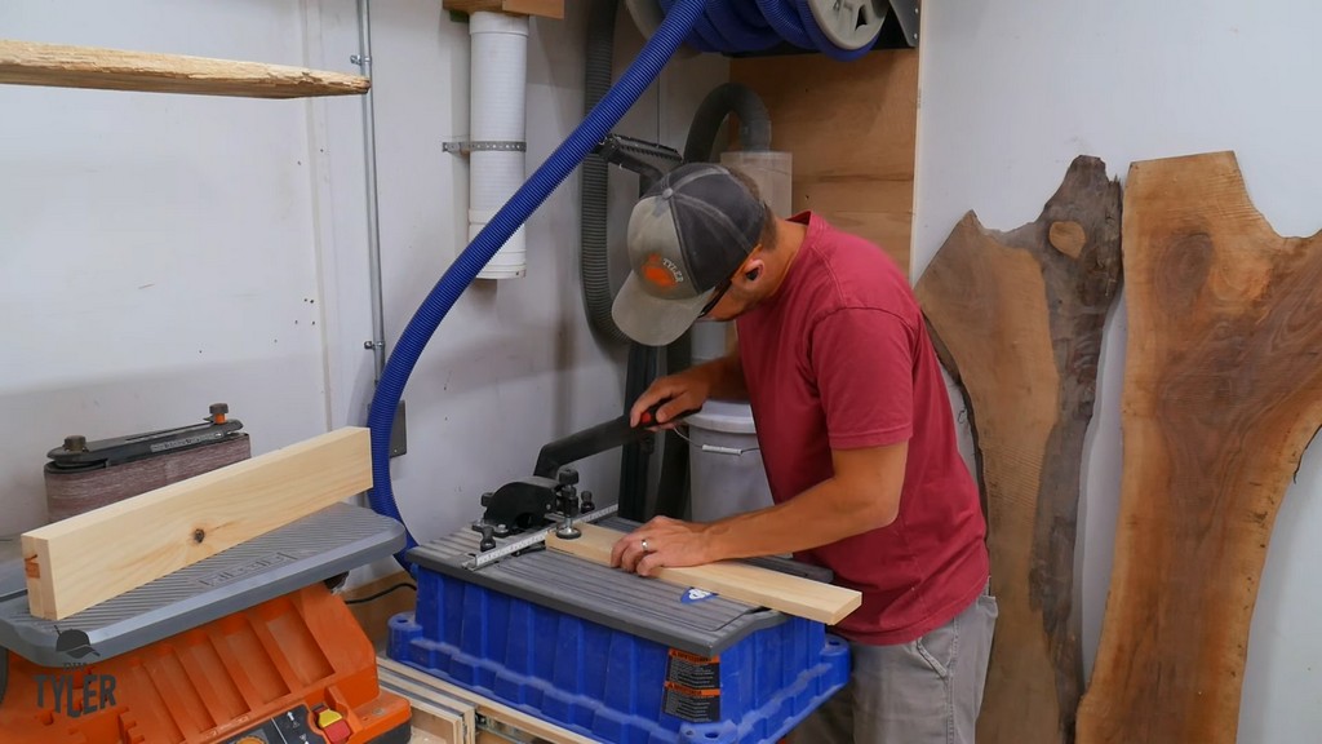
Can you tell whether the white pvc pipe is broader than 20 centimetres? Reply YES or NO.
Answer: NO.
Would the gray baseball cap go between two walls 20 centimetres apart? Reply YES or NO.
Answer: YES.
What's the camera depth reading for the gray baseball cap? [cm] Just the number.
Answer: 181
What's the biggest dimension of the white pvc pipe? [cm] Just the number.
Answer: 46
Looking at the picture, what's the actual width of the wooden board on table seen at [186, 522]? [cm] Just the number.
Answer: 10
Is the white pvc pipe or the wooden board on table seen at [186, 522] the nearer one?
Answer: wooden board on table
